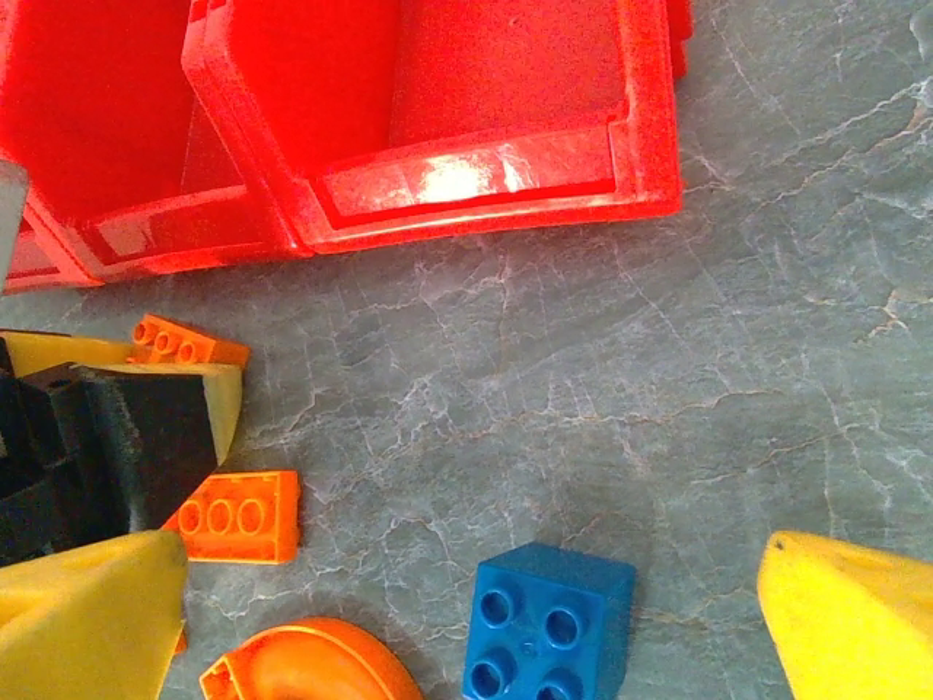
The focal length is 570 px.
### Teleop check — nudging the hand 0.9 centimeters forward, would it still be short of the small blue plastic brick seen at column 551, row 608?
yep

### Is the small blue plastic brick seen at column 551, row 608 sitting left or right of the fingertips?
right

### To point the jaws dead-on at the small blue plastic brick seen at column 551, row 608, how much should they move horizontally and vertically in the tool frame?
right by 1.7 centimeters and down by 3.6 centimeters

